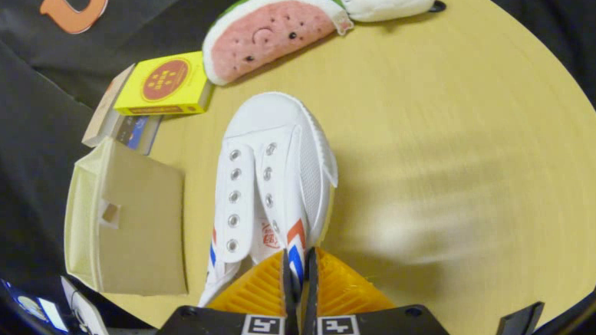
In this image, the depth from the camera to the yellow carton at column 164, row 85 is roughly 0.467 m.
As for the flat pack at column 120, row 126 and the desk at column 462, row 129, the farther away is the flat pack.
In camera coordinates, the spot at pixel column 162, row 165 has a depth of 0.368 m.
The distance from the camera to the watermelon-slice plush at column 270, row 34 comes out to 0.357 m.
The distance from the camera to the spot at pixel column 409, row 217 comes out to 0.234 m.
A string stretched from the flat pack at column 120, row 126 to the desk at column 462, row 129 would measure 0.710 m.
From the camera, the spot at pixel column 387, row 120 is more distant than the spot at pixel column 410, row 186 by 0.044 m.
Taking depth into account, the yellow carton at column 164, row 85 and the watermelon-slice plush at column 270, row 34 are 0.282 m apart.
